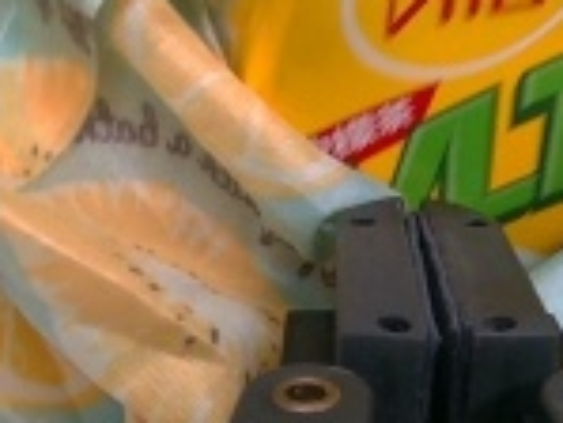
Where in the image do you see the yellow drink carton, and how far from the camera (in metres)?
(481, 5), 0.096 metres

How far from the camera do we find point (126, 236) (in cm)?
10.2

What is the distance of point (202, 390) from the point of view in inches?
3.90

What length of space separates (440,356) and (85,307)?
4.5cm

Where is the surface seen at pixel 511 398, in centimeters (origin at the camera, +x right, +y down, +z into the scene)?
(2.2, 1.8, 7.7)

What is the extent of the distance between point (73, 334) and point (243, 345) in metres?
0.022

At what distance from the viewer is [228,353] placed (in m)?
0.099

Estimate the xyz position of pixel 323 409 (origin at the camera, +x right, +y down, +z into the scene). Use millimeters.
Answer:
(4, 17, 69)

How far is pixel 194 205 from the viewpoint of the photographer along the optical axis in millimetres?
100

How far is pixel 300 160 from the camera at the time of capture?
9.3 centimetres

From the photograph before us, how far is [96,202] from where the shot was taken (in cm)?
10.2

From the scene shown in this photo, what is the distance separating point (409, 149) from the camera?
100 mm

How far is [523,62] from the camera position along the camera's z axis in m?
0.105

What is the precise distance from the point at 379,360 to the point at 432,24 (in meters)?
0.041
